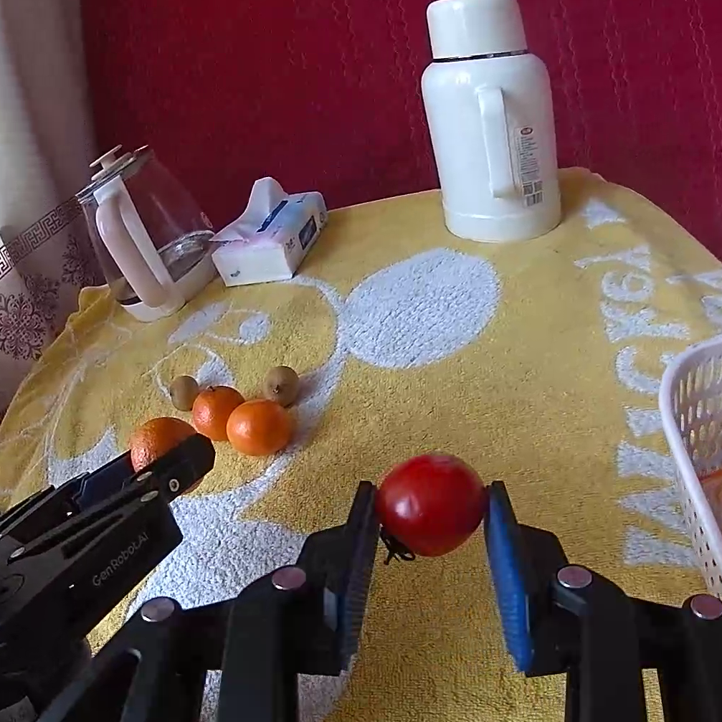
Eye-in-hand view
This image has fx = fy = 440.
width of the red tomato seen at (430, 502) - 2.7 centimetres
